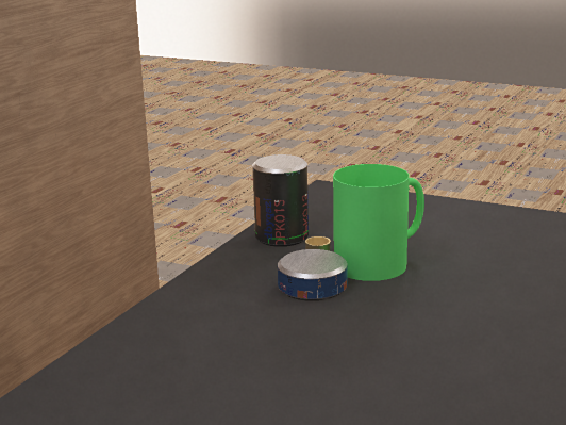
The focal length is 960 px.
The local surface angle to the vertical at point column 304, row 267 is 90 deg.
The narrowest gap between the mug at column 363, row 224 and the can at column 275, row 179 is 7.1 centimeters.
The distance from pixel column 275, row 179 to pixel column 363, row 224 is 15.9 centimeters.
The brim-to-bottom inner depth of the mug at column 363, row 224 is 11.8 centimeters.
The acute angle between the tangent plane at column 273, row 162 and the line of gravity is 90 deg.
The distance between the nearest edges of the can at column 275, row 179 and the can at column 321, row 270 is 9.2 centimeters.
